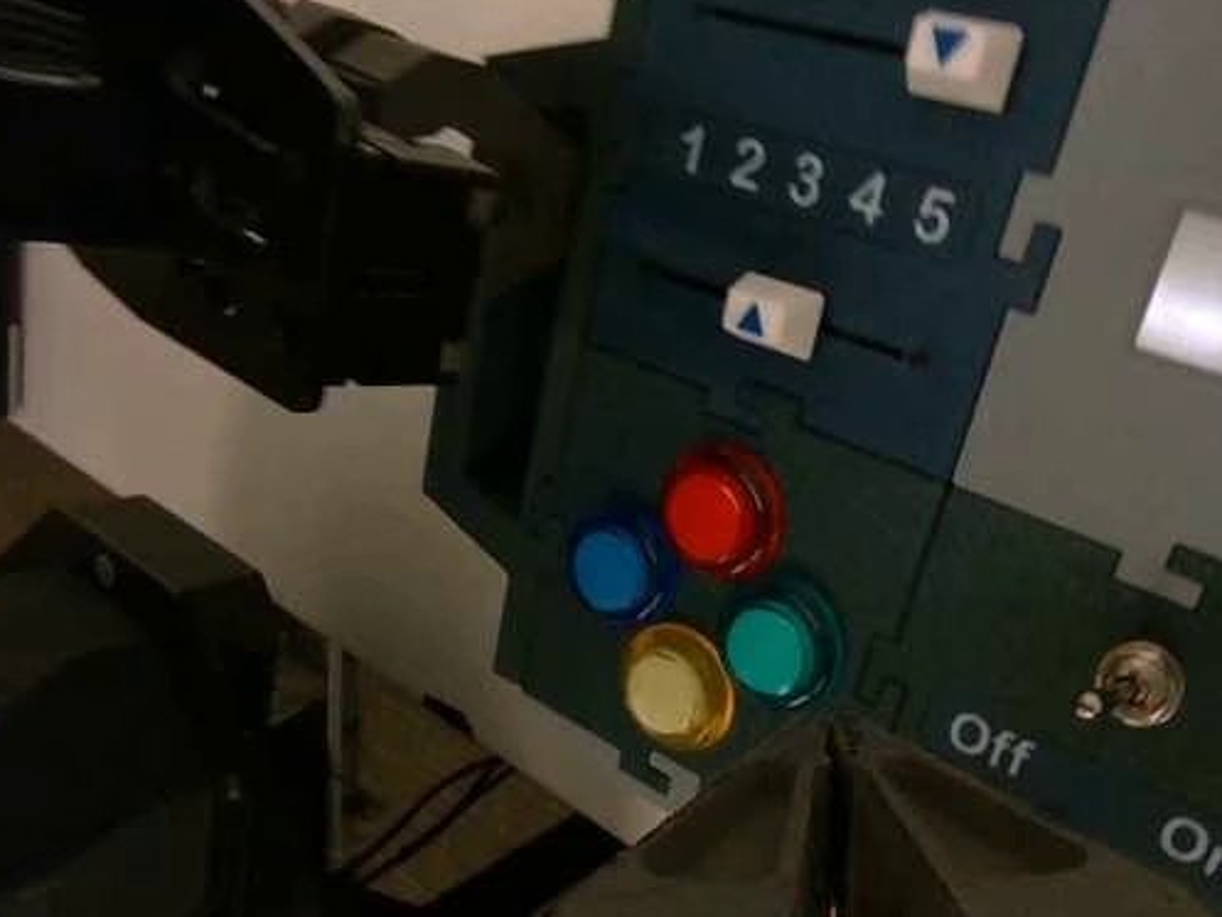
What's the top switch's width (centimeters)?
Approximately 1.7cm.
